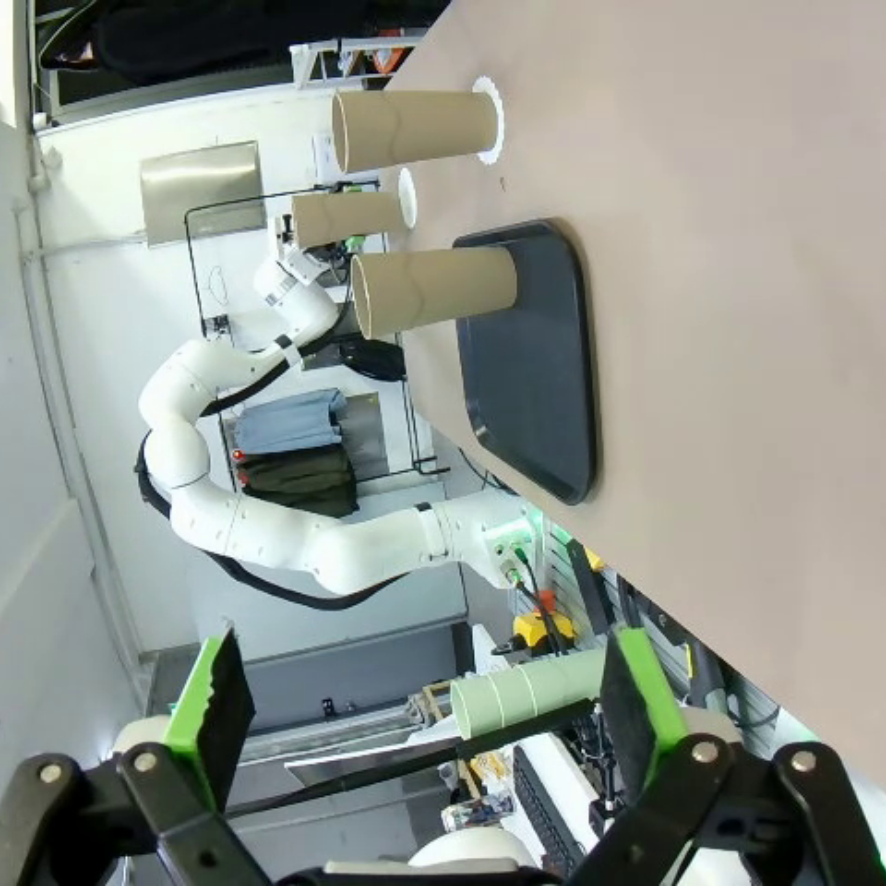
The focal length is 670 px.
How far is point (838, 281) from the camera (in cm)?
27.1
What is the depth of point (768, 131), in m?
0.29
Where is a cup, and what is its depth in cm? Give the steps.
Pixel: (405, 290)
Edges: (430, 251), (439, 319)
Size in pixels = √((439 − 430)² + (319 − 251)²) = 69 px
Actual size ≈ 6.8 cm
Depth = focal length × actual size / size in pixels = 670 × 6.8 / 69 = 66.0 cm
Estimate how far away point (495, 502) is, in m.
1.15
